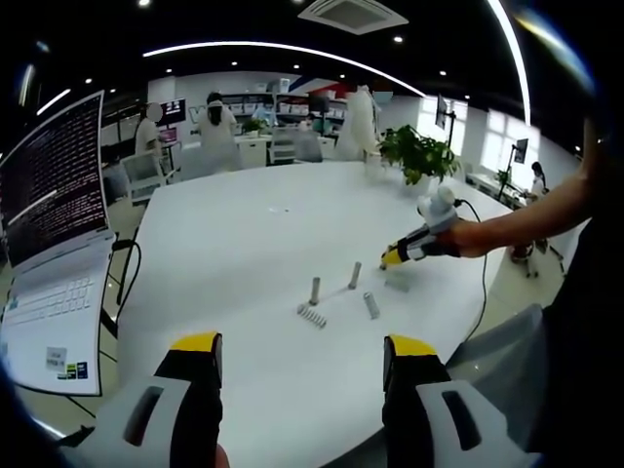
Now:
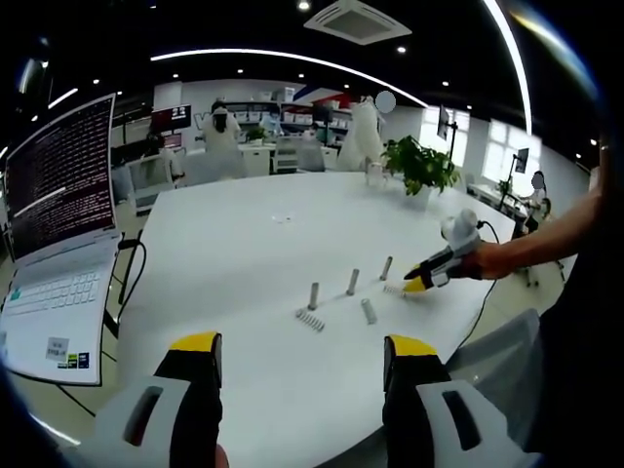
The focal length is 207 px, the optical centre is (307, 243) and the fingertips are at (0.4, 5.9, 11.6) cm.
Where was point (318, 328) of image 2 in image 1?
[320, 324]
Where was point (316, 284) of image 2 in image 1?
[317, 278]
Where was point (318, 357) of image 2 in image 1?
[320, 354]
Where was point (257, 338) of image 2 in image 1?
[258, 336]
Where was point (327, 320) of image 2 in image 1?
[329, 315]
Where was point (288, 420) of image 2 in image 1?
[290, 420]
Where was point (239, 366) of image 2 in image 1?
[240, 365]
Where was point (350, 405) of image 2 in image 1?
[353, 403]
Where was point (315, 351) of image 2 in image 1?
[316, 348]
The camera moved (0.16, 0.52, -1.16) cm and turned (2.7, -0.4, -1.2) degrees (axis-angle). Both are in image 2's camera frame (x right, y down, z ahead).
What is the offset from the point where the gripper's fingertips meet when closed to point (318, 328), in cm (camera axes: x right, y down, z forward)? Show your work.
Same point in image 1: (320, 324)
Lens distortion: small
With the camera's turn undone = (320, 324) rotated by (-2.7, 0.4, 1.2) degrees = (320, 336)
Shift in y = 336 - 328 = 8 px, too small to triangulate
Estimated depth ~ 32.2 cm
Right of the camera ~ 1.9 cm
Down from the camera ~ 14.1 cm
From the fingertips = (right, down, depth) - fingertips = (1.9, 14.1, 32.2) - (0.4, 5.9, 11.6) = (1.5, 8.2, 20.6) cm
Would closing now pinch that exact spot? no
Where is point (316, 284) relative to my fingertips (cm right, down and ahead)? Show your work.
Same point in image 1: (317, 278)
Lens distortion: small
With the camera's turn undone = (317, 278) rotated by (-2.7, 0.4, 1.2) degrees = (318, 288)
Shift in y = 288 - 284 = 4 px, too small to triangulate
Estimated depth ~ 33.0 cm
Right of the camera = (x - centre x) * depth / focal length = (316 - 307) * 33.0 / 207 = 1.4 cm
Down from the camera = (y - centre y) * depth / focal length = (284 - 243) * 33.0 / 207 = 6.5 cm
From the fingertips = (right, down, depth) - fingertips = (1.4, 6.5, 33.0) - (0.4, 5.9, 11.6) = (1.0, 0.6, 21.4) cm
Would closing now pinch that exact spot? no
